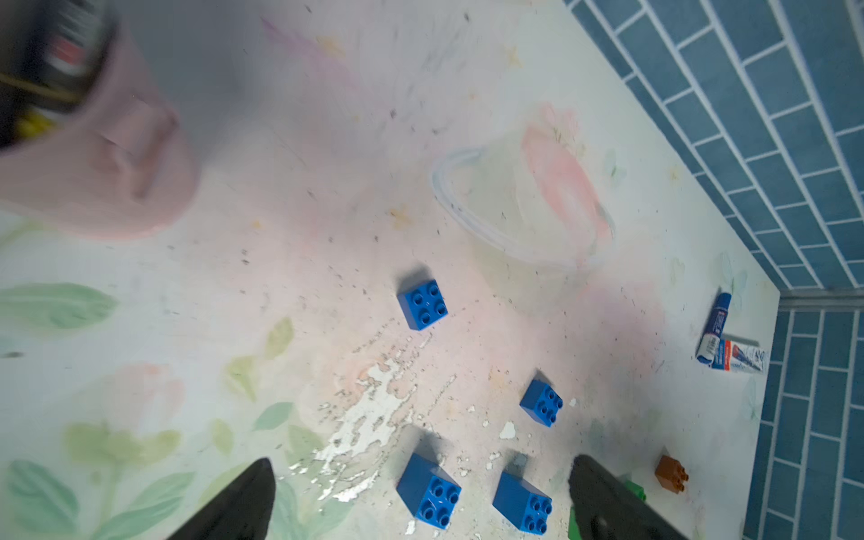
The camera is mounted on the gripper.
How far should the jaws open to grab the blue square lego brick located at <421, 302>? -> Roughly 3.5 centimeters.
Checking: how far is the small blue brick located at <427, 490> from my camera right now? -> About 23.4 centimeters.
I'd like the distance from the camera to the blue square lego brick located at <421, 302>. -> 24.8 centimeters or so.
